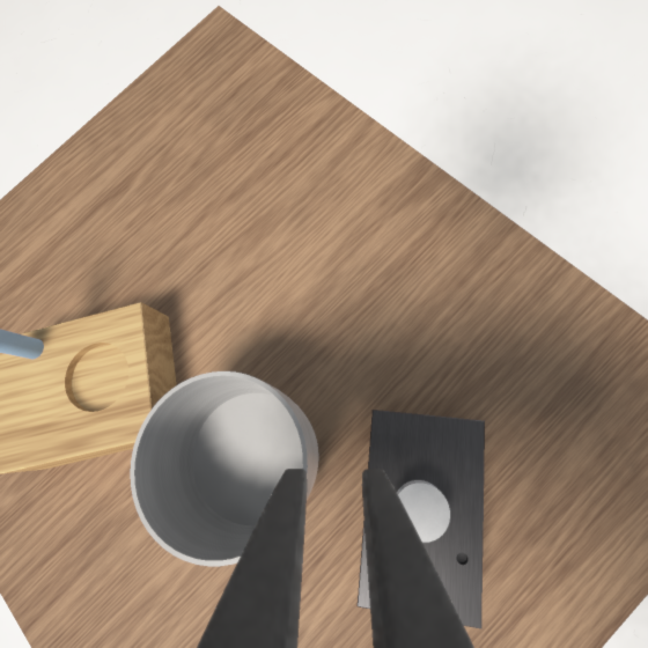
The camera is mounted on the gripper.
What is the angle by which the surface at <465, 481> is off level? Approximately 0°.
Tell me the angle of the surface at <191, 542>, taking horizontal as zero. Approximately 88°.
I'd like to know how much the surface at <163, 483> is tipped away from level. Approximately 87°.
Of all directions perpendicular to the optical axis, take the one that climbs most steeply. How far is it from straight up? Approximately 73°.
